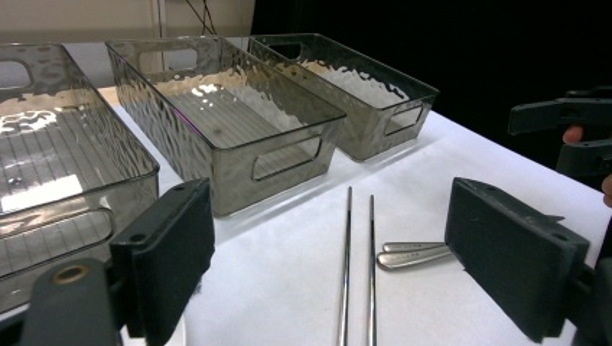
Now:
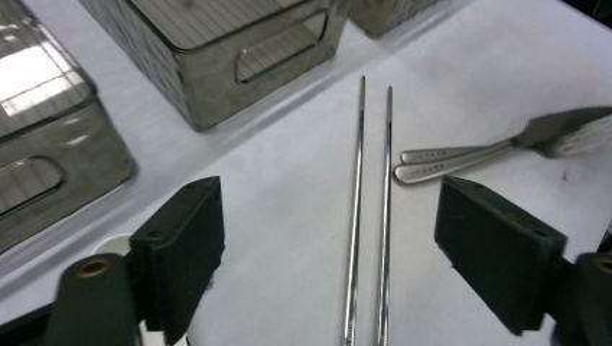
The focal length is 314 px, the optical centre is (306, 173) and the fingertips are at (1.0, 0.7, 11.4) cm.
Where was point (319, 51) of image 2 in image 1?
[315, 166]
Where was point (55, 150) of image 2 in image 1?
[117, 207]
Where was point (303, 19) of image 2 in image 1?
[304, 140]
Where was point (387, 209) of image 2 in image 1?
[373, 288]
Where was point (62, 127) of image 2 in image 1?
[129, 190]
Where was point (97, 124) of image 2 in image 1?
[152, 193]
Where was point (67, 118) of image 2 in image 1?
[133, 184]
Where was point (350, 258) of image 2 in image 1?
[341, 328]
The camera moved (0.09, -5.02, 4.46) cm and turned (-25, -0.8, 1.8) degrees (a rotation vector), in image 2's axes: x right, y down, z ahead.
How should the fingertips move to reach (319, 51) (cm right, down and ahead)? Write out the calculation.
Same point in image 1: (315, 166)
Lens distortion: small
With the camera's turn undone = (315, 166) rotated by (25, 0.8, -1.8) degrees = (318, 18)
Disparity in y = 18 - 51 = -33 px
Pixels from centre = 18 - 173 = -155 px
Depth = (focal length * move down - pixels from centre * move ahead) / disparity = (314 * (-5.02) - (-155) * 4.46) / (-33) = (-1576.28 - (-691.3)) / (-33) = -884.98 / (-33) = 26.8 cm
Right of the camera = (x - centre x) * depth / focal length = (319 - 306) * 26.8 / 314 = 1.1 cm
Down from the camera = (y - centre y) * depth / focal length = (51 - 173) * 26.8 / 314 = -10.4 cm
From the fingertips = (right, down, depth) - fingertips = (1.1, -10.4, 26.8) - (1.0, 0.7, 11.4) = (0.1, -11.1, 15.4) cm
Is that point where the fingertips would close? no
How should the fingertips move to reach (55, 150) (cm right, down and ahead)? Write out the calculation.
Same point in image 1: (117, 207)
Lens distortion: small
With the camera's turn undone = (117, 207) rotated by (25, 0.8, -1.8) degrees = (113, 73)
Disparity in y = 73 - 150 = -77 px
Pixels from centre = 73 - 173 = -100 px
Depth = (focal length * move down - pixels from centre * move ahead) / disparity = (314 * (-5.02) - (-100) * 4.46) / (-77) = (-1576.28 - (-446)) / (-77) = -1130.28 / (-77) = 14.7 cm
Right of the camera ≈ -11.9 cm
Down from the camera ≈ -1.1 cm
From the fingertips = (right, down, depth) - fingertips = (-11.9, -1.1, 14.7) - (1.0, 0.7, 11.4) = (-12.9, -1.8, 3.3) cm
Is that point where the fingertips would close? no
